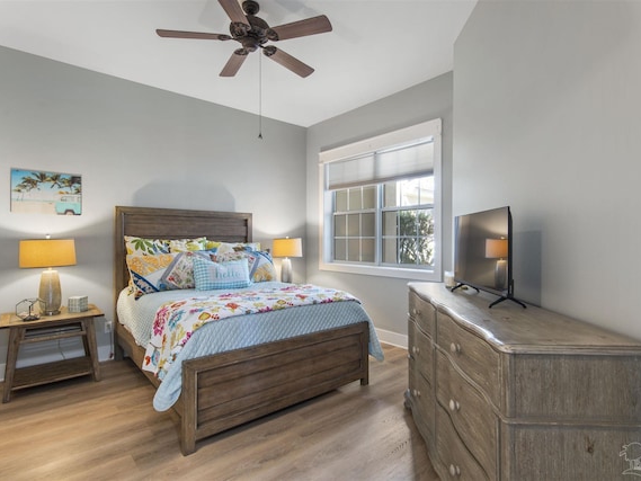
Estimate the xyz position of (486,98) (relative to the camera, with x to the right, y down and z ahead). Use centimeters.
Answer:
(113, -97, 225)

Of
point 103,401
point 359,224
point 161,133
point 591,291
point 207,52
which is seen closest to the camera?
point 591,291

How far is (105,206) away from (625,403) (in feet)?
12.9

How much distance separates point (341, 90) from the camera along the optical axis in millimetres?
3628

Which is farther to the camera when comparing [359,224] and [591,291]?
[359,224]

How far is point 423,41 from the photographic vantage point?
270 centimetres

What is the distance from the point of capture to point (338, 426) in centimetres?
213

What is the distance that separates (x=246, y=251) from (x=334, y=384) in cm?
174

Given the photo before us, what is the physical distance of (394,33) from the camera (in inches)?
102

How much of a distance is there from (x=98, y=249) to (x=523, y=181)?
3.63m

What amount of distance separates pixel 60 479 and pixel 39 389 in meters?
1.35

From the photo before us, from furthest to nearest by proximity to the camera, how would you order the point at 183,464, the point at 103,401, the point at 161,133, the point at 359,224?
the point at 359,224 > the point at 161,133 > the point at 103,401 > the point at 183,464

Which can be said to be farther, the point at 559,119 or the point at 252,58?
the point at 252,58

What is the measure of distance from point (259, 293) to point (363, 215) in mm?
2082

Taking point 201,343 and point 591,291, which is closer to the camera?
point 591,291

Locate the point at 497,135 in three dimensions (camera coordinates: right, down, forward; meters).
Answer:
(1.13, -0.67, 2.11)

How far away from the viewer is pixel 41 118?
2979mm

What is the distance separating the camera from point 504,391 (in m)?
1.01

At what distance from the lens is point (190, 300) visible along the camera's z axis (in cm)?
231

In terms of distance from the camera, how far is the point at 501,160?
2.06 meters

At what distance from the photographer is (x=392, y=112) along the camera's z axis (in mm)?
3736

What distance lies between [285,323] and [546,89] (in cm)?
199

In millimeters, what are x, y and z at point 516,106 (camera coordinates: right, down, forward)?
(1123, -767, 1890)
